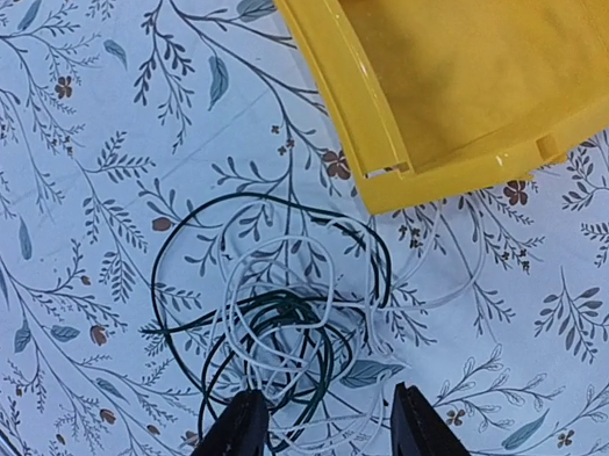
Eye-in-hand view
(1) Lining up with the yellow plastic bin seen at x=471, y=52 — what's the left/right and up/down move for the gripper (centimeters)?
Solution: Right 7cm and up 8cm
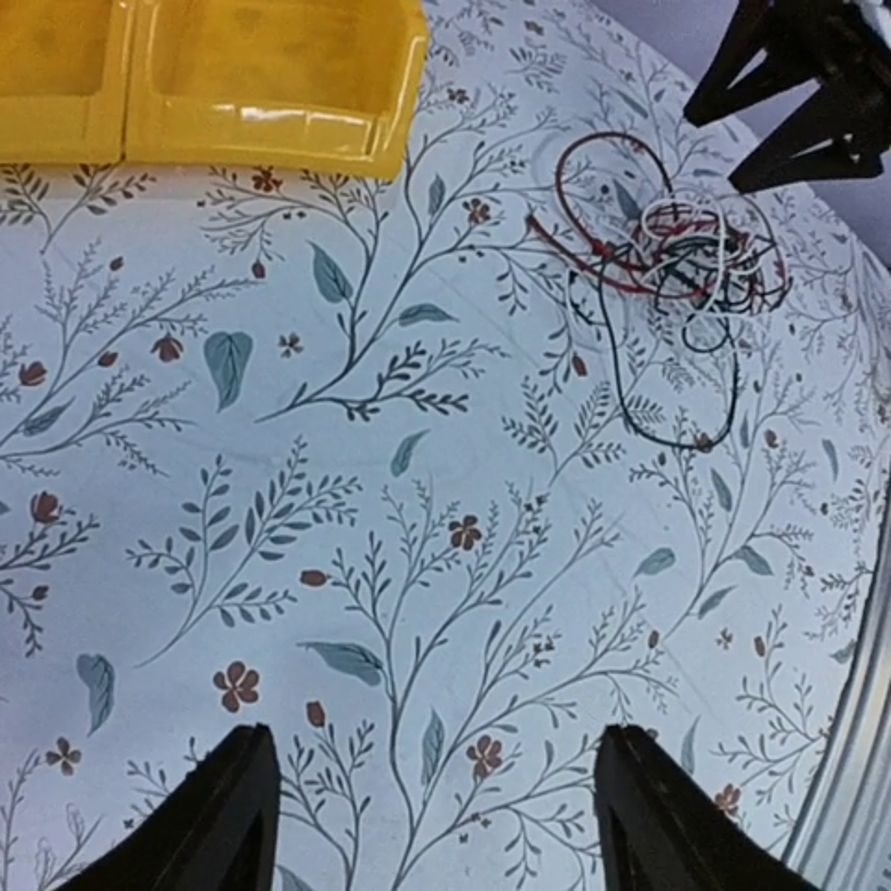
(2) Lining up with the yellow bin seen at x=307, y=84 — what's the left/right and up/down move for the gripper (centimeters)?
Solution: Left 7cm and up 13cm
